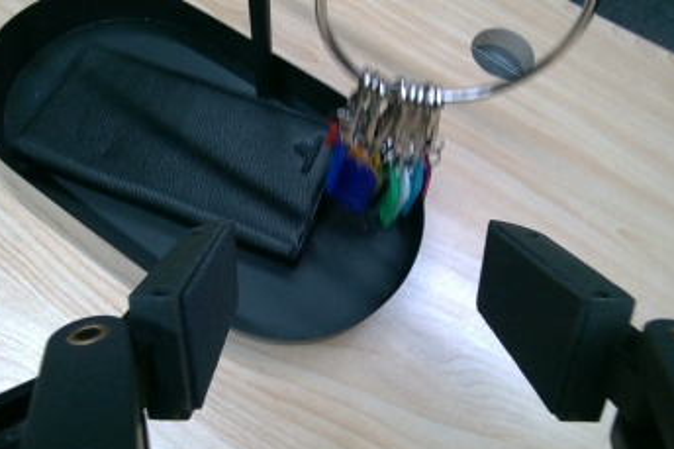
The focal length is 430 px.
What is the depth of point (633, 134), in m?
0.312
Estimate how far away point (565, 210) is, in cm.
28.6
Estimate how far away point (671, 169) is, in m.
0.303
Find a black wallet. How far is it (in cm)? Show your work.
Pixel: (177, 144)
Edge pixels: (47, 96), (319, 195)
Size in pixels = sqrt((319 - 47)^2 + (195 - 96)^2) = 289 px
Real size ≈ 18.4 cm
Depth = focal length * real size / size in pixels = 430 * 18.4 / 289 = 27.4 cm
